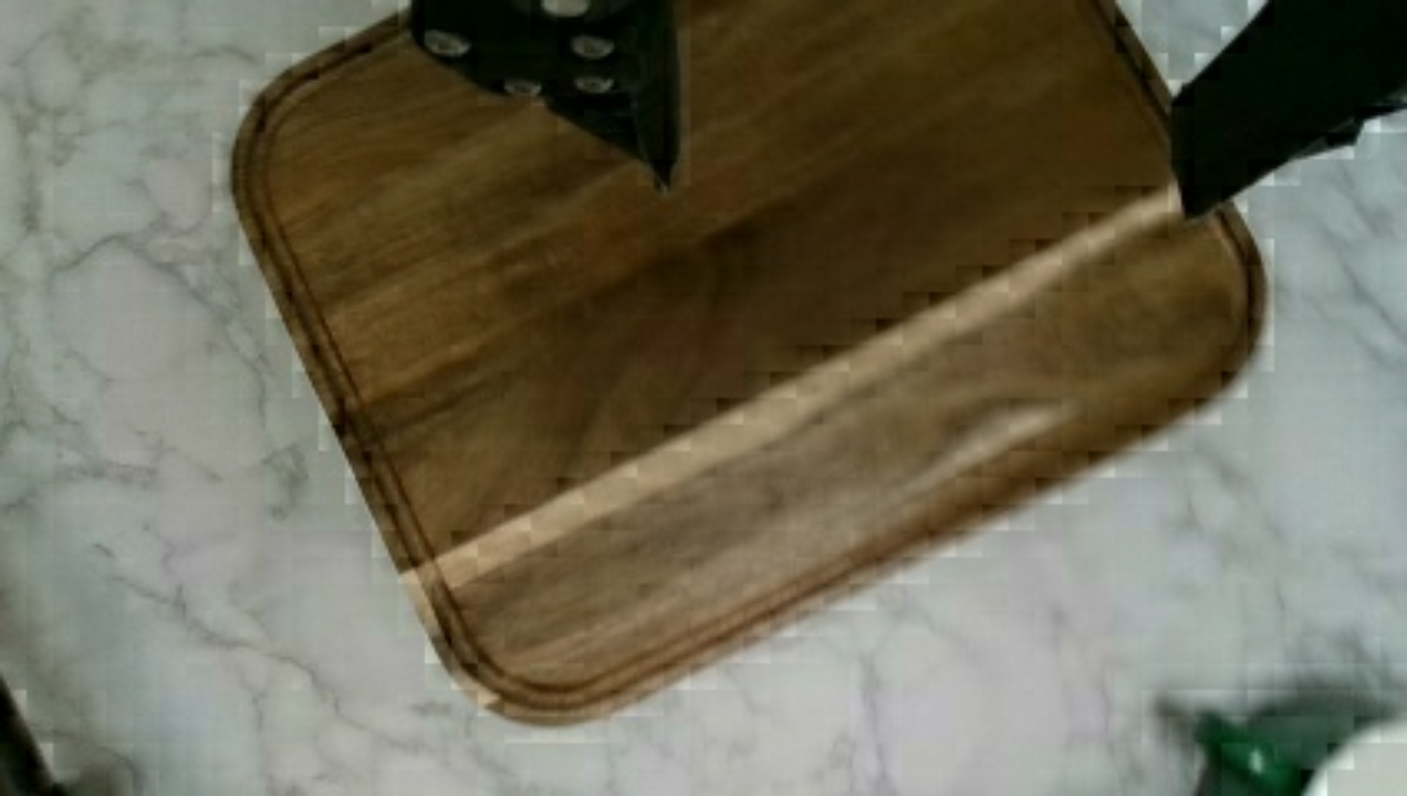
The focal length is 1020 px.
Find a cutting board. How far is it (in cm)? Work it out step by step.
Location: (701, 393)
Edges: (343, 444), (1138, 46)
Span in pixels = √((1138 − 343)² + (444 − 46)²) = 889 px
Real span ≈ 39.8 cm
Depth = focal length × real span / span in pixels = 1020 × 39.8 / 889 = 45.7 cm
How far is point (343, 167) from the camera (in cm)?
45.9
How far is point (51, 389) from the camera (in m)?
0.462
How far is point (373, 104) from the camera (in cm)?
46.2
